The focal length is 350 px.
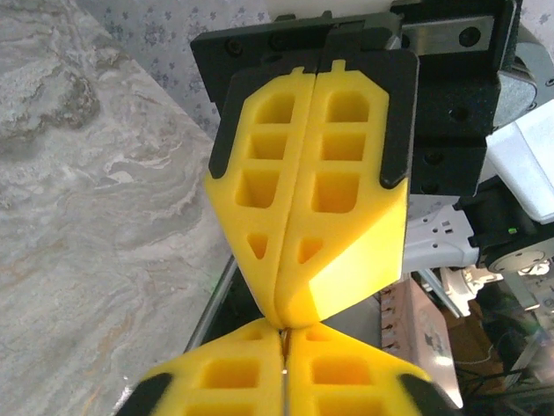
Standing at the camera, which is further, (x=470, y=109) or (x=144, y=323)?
(x=144, y=323)

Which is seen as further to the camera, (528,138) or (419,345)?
(419,345)

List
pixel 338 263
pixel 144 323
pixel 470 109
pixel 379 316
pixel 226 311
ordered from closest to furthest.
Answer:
pixel 338 263 → pixel 470 109 → pixel 144 323 → pixel 226 311 → pixel 379 316

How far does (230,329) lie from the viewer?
486 mm

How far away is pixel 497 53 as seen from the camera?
104mm

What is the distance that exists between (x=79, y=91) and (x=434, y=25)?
52.8cm

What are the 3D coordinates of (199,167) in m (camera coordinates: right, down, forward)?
(-0.138, -0.072, 0.613)

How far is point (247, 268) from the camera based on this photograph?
0.078m

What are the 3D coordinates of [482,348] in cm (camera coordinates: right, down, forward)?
(167.1, 114.5, 275.8)

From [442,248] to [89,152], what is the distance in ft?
1.511

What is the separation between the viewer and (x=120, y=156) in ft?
1.627

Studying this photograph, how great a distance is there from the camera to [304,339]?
77 millimetres

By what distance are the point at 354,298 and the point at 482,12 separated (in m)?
0.091

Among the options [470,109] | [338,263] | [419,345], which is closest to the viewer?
[338,263]

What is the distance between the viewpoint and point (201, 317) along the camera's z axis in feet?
1.539

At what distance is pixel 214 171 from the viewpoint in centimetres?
9.0

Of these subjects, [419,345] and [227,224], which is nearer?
[227,224]

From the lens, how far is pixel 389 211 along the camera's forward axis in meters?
0.073

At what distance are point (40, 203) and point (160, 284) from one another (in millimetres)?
166

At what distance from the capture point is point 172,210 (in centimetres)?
52.1

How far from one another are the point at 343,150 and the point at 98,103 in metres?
0.532

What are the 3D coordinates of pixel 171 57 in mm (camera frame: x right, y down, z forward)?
(-205, -291, 667)
